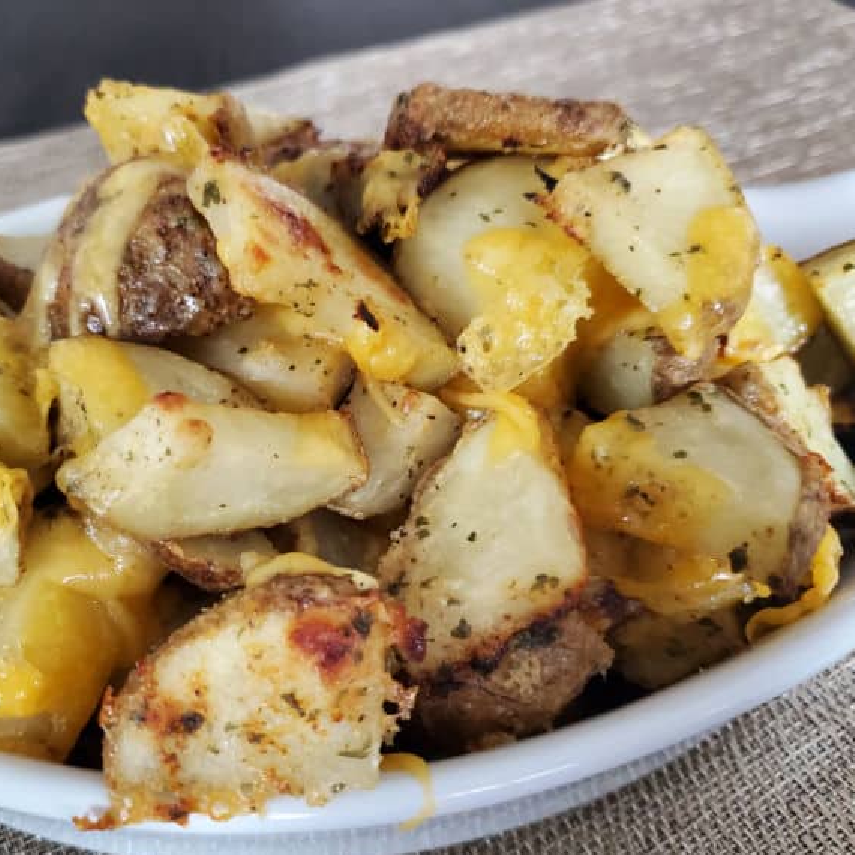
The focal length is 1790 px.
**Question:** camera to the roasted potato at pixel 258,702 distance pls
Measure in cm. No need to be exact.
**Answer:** 22 centimetres, roughly.

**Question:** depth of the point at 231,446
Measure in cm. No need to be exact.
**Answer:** Depth: 24 centimetres.

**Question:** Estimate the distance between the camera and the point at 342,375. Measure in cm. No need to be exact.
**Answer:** Estimated at 26 centimetres.

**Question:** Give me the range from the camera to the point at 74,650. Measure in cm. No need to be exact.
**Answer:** Close to 24 centimetres.

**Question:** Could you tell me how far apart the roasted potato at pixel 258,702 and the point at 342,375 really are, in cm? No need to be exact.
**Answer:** roughly 5 centimetres

